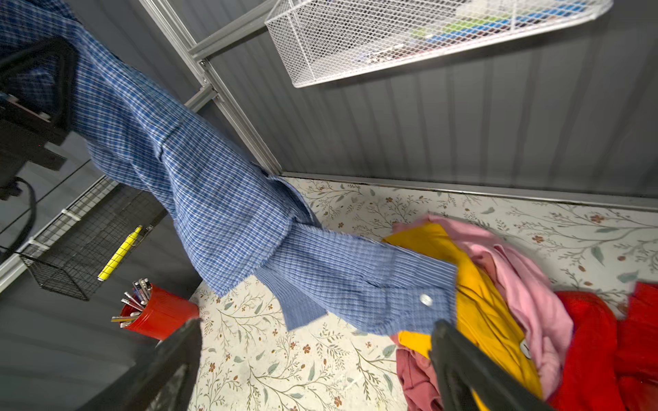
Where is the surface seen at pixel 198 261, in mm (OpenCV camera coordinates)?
(-130, 63, 253)

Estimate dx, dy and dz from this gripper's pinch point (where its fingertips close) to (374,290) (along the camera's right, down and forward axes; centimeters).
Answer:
(6.6, 4.6, 16.7)

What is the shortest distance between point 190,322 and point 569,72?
52.7cm

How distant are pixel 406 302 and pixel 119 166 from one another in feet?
1.158

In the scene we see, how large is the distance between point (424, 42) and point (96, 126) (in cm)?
39.2

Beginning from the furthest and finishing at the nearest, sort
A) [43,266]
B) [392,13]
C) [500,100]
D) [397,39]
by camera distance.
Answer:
[43,266] → [500,100] → [397,39] → [392,13]

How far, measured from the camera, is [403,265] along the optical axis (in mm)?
259

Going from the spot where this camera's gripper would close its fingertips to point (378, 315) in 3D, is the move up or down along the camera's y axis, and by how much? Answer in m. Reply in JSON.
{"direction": "down", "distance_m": 0.070}

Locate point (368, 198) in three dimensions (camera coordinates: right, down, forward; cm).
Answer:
(14.6, -0.5, 66.0)

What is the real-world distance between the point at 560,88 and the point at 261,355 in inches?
28.18

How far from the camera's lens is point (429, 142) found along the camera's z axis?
21.12 inches

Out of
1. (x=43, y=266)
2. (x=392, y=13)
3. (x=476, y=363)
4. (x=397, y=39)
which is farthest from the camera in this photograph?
(x=43, y=266)

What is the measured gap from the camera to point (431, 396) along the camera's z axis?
307mm

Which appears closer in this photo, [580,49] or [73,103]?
[73,103]

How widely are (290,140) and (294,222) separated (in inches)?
22.84

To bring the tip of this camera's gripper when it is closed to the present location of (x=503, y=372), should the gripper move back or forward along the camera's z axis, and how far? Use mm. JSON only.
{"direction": "back", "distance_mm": 27}

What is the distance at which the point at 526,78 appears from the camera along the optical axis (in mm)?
363

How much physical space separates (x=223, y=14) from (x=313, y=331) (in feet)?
2.344

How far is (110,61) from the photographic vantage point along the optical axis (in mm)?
227

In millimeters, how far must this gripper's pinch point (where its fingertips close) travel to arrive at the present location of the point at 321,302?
182

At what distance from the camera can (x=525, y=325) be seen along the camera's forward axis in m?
0.312

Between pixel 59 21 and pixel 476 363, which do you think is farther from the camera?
pixel 59 21

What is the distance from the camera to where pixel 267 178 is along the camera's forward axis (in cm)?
29.1

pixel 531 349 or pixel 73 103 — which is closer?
pixel 73 103

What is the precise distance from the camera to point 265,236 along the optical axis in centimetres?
26.3

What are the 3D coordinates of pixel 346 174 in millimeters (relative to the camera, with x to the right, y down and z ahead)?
(100, -83, 794)

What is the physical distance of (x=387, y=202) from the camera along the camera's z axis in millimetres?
622
